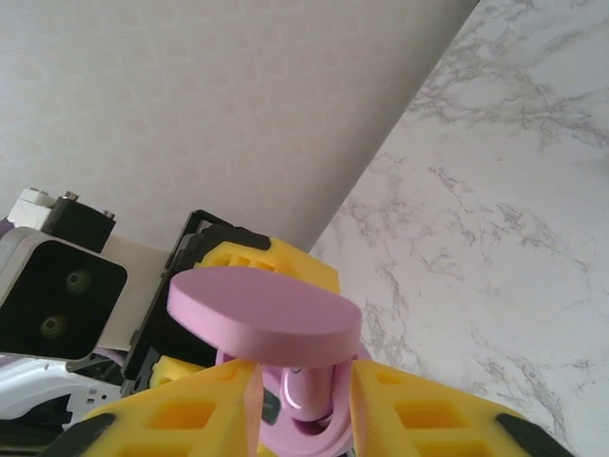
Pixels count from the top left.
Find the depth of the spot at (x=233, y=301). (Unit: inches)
3.6in
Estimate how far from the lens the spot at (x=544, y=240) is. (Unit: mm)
413mm
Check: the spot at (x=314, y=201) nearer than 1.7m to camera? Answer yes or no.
Yes
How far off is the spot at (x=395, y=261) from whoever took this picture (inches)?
22.5in
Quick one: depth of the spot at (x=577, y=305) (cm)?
36.6cm
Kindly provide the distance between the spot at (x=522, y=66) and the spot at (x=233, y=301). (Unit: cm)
59.4cm
